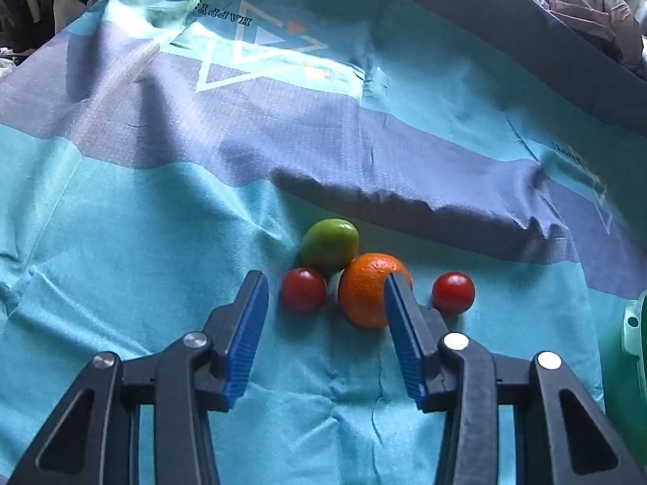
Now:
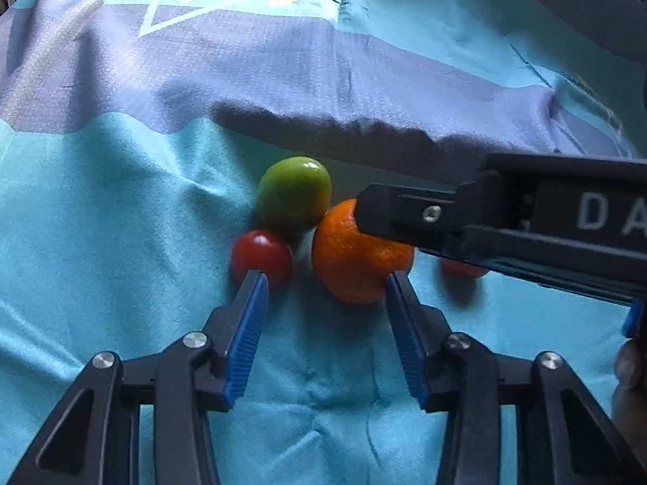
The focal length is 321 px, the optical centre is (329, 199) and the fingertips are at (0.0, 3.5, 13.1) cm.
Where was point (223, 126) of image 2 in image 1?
[279, 187]
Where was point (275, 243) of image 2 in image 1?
[315, 277]
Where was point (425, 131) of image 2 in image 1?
[427, 202]
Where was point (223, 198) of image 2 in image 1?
[280, 241]
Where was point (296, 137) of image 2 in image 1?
[334, 202]
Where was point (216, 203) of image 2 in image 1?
[276, 245]
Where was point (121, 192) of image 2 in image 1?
[200, 228]
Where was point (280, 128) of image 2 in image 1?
[322, 194]
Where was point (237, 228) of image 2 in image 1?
[287, 265]
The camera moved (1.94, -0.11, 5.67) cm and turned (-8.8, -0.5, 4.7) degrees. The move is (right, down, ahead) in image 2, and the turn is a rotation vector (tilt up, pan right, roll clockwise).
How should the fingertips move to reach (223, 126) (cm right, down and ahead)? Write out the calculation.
Same point in image 1: (279, 187)
Lens distortion: too large to triangulate
Estimated depth ≈ 14.9 cm
Right of the camera ≈ -5.3 cm
Down from the camera ≈ -3.6 cm
From the fingertips = (right, down, depth) - fingertips = (-5.3, -3.6, 14.9) - (0.0, 3.5, 13.1) = (-5.3, -7.1, 1.8) cm
Between the fingers? no
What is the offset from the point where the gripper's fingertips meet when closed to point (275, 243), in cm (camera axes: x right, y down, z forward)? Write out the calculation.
Same point in image 1: (315, 277)
Lens distortion: small
Corrected for the turn = (315, 277) rotated by (8.8, 0.5, -4.7) degrees = (322, 227)
Parallax in x = 322 - 275 = 47 px
Pixels from centre = 322 - 329 = -7 px
Depth = (focal length · move right - pixels from centre · move ahead) / parallax = (321 · 1.94 - (-7) · 5.67) / 47 = (622.74 - (-39.69)) / 47 = 662.43 / 47 = 14.1 cm
Right of the camera = (x - centre x) · depth / focal length = (275 - 329) · 14.1 / 321 = -2.4 cm
Down from the camera = (y - centre y) · depth / focal length = (243 - 199) · 14.1 / 321 = 1.9 cm
From the fingertips = (right, down, depth) - fingertips = (-2.4, 1.9, 14.1) - (0.0, 3.5, 13.1) = (-2.4, -1.6, 1.0) cm
Between the fingers? maybe
